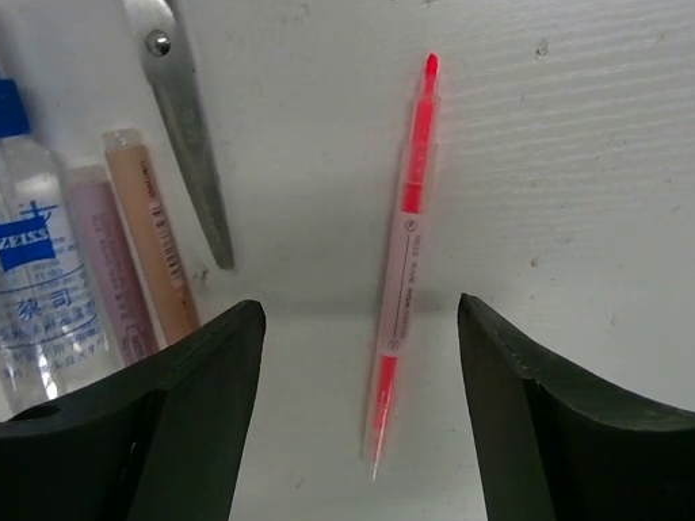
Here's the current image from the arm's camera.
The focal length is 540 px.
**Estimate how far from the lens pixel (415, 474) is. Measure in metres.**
0.200 metres

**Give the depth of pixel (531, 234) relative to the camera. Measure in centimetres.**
16.3 centimetres

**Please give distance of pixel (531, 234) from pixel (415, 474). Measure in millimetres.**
100 millimetres

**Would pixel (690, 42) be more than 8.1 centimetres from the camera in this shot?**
yes

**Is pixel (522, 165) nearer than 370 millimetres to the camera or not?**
yes

